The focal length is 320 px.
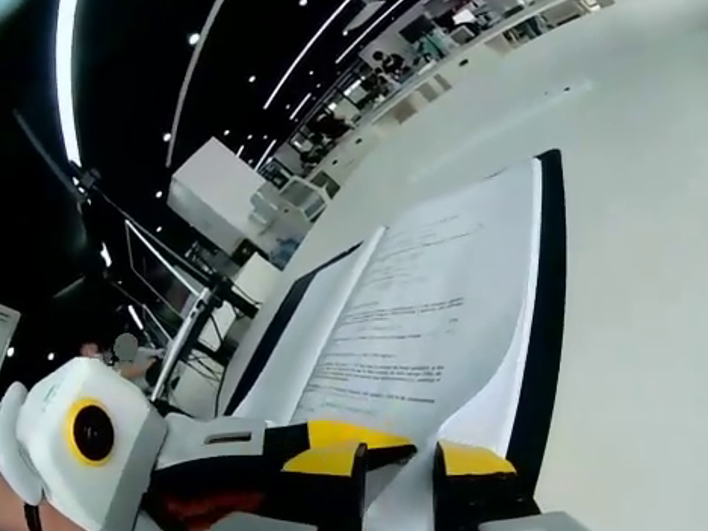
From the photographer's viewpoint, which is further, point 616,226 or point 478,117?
point 478,117

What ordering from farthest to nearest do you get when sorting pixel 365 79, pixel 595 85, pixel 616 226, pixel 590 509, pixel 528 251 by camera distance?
pixel 365 79
pixel 595 85
pixel 528 251
pixel 616 226
pixel 590 509

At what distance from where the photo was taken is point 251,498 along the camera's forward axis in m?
0.12

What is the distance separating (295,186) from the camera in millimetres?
3392

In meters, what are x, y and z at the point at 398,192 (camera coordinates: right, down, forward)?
(0.063, -0.106, 0.453)

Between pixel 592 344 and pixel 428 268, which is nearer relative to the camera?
pixel 592 344

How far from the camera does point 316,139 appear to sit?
5055 mm

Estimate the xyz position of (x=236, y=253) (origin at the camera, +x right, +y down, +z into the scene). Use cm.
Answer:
(-179.8, -21.9, 468.2)

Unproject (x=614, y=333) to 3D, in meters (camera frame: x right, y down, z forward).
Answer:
(0.103, 0.024, 0.093)

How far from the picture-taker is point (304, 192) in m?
3.39

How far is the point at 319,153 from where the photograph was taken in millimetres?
5002

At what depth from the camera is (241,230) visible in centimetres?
438.8

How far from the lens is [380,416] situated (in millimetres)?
158

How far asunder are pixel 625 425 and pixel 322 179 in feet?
11.47

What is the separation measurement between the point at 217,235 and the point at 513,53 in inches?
188.16

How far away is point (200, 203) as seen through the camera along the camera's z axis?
4.29 m

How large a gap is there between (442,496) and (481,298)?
0.11 m

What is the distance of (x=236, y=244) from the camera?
15.220 ft

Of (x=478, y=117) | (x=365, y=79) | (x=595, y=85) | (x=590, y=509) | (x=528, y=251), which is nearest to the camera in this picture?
(x=590, y=509)

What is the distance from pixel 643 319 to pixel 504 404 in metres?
0.07

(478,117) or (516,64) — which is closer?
(478,117)

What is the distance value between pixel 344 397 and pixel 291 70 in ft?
19.55

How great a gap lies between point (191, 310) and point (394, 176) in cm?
47.5
